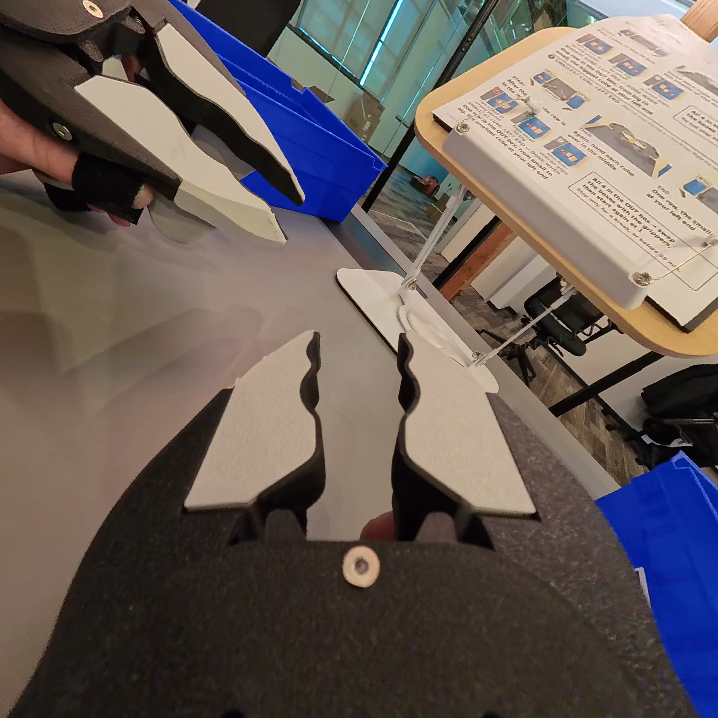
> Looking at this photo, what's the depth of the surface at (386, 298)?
About 0.382 m from the camera.
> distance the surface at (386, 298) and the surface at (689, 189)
Approximately 0.285 m.
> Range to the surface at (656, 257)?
Roughly 0.236 m.
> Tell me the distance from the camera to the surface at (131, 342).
I'd estimate 0.165 m.
